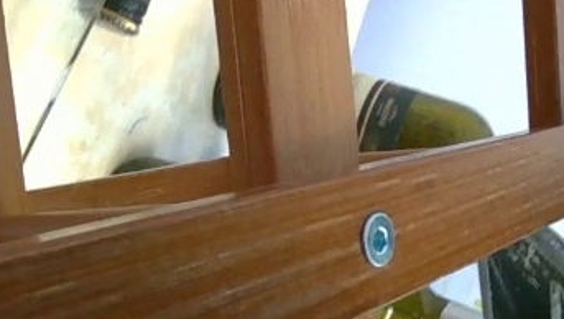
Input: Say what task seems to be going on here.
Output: It looks like bottles are being placed into or taken out of a wooden rack.
Input: depth of the green bottle seen at (x=416, y=119)
Use inches.
Output: 20.1in
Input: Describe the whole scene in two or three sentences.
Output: A brown wooden frame with slats crosses the view at a slant, seen close up. Behind and below it are parts of several bottles, including a greenish one with a dark label. The background is a pale, mottled surface with a dark line running across it, alongside a bright whitish area.
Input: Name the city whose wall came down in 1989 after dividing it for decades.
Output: The city was Berlin.
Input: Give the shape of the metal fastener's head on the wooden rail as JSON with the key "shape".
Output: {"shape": "round"}
